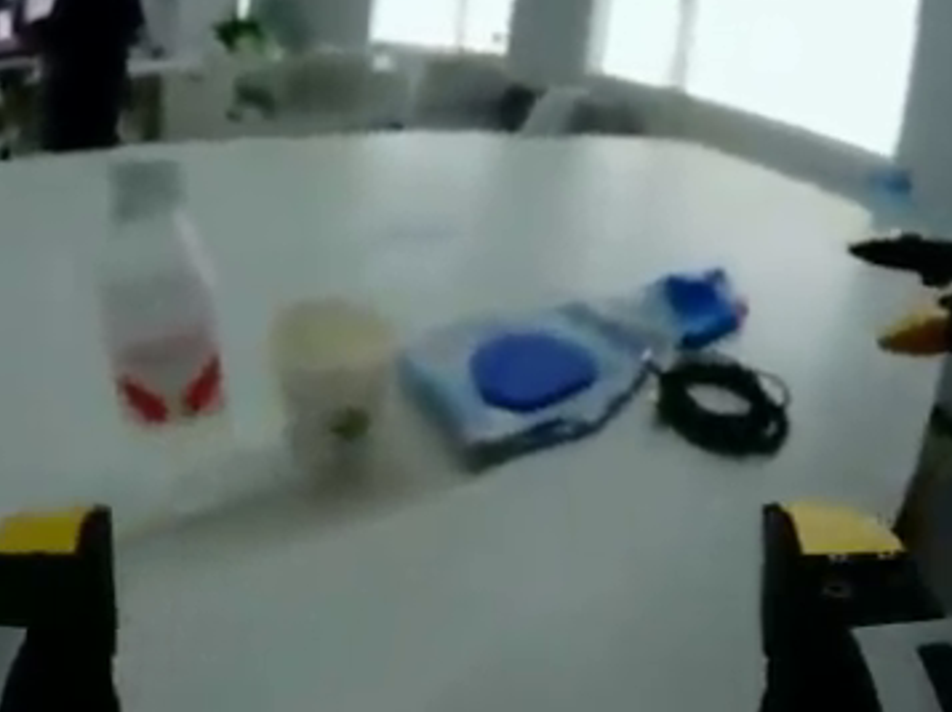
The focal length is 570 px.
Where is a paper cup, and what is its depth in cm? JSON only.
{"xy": [337, 348], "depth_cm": 27.9}
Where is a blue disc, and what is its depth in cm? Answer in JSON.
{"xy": [521, 369], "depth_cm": 39.9}
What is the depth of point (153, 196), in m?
0.199
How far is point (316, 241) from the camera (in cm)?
61.7
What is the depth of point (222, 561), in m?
0.229
